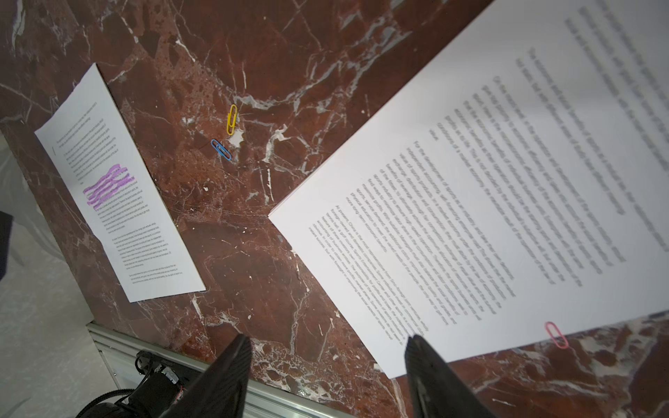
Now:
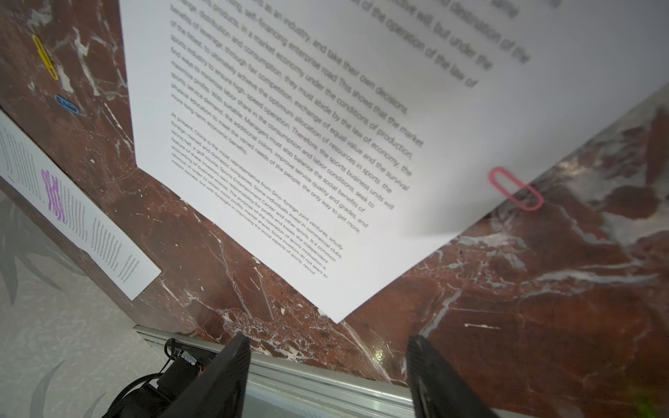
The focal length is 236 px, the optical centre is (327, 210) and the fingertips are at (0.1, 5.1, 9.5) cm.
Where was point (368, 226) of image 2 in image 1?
[456, 324]
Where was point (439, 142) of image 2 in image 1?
[524, 299]
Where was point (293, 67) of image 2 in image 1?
[455, 230]
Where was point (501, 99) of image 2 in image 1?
[564, 295]
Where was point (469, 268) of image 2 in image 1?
[511, 366]
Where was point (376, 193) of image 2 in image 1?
[472, 308]
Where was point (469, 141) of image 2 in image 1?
[541, 305]
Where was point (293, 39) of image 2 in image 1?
[464, 220]
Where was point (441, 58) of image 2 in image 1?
[541, 266]
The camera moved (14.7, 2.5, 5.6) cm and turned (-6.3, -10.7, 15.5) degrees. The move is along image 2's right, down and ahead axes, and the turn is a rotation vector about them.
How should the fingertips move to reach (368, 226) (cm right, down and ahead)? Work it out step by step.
Same point in image 1: (456, 324)
Lens distortion: small
Without the rotation = (456, 324) rotated by (6.3, 10.7, -15.5) degrees = (540, 259)
Parallax in x = 540 − 368 = 172 px
Pixels from centre = 540 − 327 = 213 px
Depth = (focal length × move right − pixels from centre × move ahead) ÷ parallax = (236 × 14.7 − 213 × 5.6) ÷ 172 = (3469.2 − 1192.8) ÷ 172 = 2276.4 ÷ 172 = 13.2 cm
Right of the camera = (x − centre x) × depth ÷ focal length = (368 − 327) × 13.2 ÷ 236 = 2.3 cm
Down from the camera = (y − centre y) × depth ÷ focal length = (226 − 210) × 13.2 ÷ 236 = 0.9 cm
From the fingertips = (right, down, depth) − fingertips = (2.3, 0.9, 13.2) − (0.1, 5.1, 9.5) = (2.2, -4.2, 3.7) cm
Is that point where the fingertips would close? no
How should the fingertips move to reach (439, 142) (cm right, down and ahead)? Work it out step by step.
Same point in image 1: (524, 299)
Lens distortion: small
Without the rotation = (524, 299) rotated by (6.3, 10.7, -15.5) degrees = (624, 214)
Parallax in x = 624 − 439 = 185 px
Pixels from centre = 624 − 327 = 297 px
Depth = (focal length × move right − pixels from centre × move ahead) ÷ parallax = (236 × 14.7 − 297 × 5.6) ÷ 185 = (3469.2 − 1663.2) ÷ 185 = 1806 ÷ 185 = 9.8 cm
Right of the camera ≈ 4.7 cm
Down from the camera ≈ -2.6 cm
From the fingertips = (right, down, depth) − fingertips = (4.7, -2.6, 9.8) − (0.1, 5.1, 9.5) = (4.6, -7.7, 0.3) cm
Is that point where the fingertips would close? no
